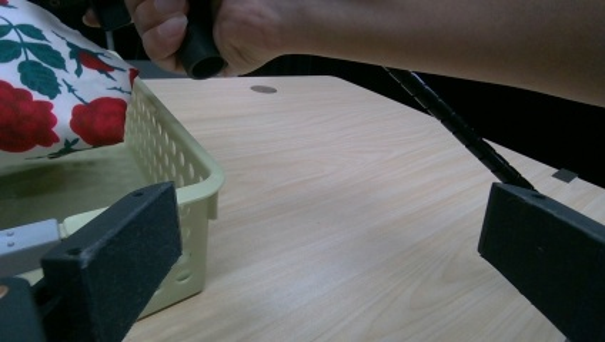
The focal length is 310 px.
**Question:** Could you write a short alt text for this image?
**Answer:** A robot gripper's view of a wooden-looking table with a basket of floral fabric and a person's hand reaching across.

**Question:** Estimate the camera's range to the spot at pixel [47, 37]. Roughly is fine. Write numbers in words.
**Answer:** one hundred fifty-four millimetres

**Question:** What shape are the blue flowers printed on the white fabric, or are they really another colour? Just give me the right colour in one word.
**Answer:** Red

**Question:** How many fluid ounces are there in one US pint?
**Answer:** There are 16 US fluid ounces in one US pint.

**Question:** I'd like to know the distance between the spot at pixel [73, 188] and the cloth at [50, 93]. Roughly is fine. Write numbers in words.
**Answer:** one hundred thirty-nine millimetres

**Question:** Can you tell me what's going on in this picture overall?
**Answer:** Two dark gripper jaws reach in over a light wood-grain tabletop, with a pale perforated basket on the left holding a floral-patterned fabric item. A person's arm stretches across the top, with the hand gripping a dark cylindrical object. The background is mostly black.

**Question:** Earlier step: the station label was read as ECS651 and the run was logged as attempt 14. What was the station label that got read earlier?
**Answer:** The station label was read as ECS651.

